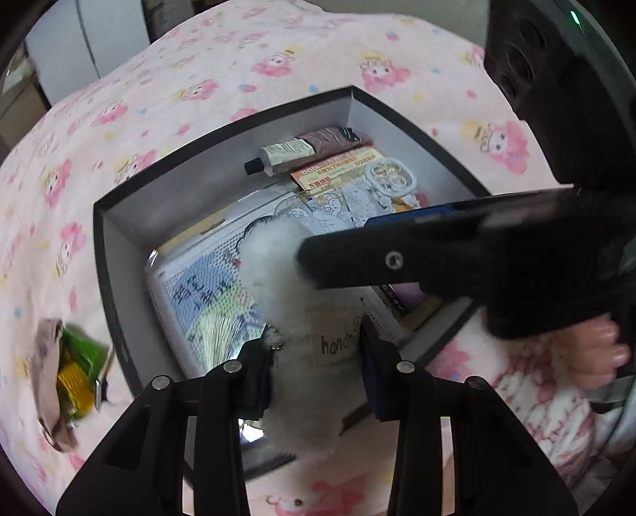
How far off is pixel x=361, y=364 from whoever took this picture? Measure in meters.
Around 0.09 m.
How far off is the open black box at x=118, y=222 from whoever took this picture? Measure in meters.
Around 0.17 m.
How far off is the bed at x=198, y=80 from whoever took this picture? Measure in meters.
Around 0.34 m.
